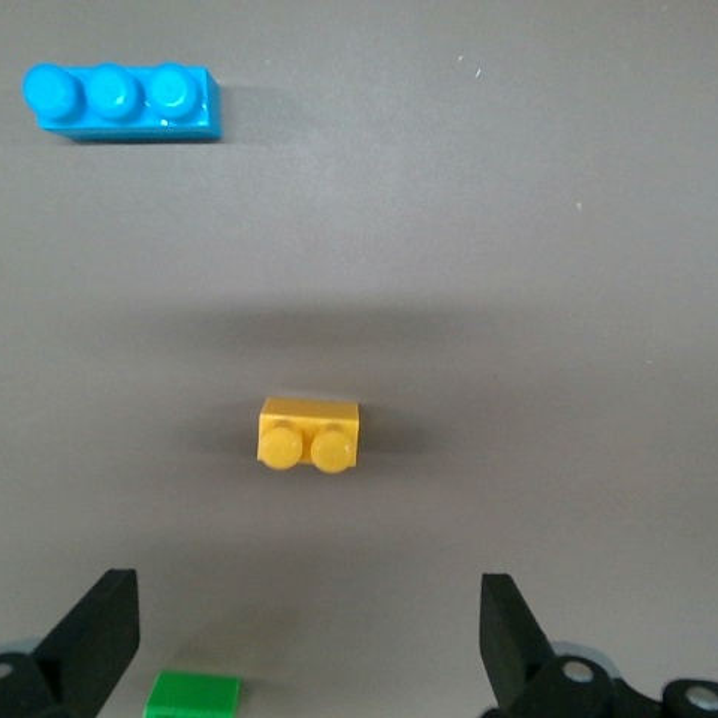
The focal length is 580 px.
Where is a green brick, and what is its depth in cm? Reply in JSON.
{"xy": [180, 694], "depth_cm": 42.6}
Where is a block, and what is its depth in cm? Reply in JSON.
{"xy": [106, 103], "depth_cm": 30.7}
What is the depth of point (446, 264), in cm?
37.7
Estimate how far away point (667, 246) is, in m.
0.377
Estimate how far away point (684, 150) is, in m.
0.364
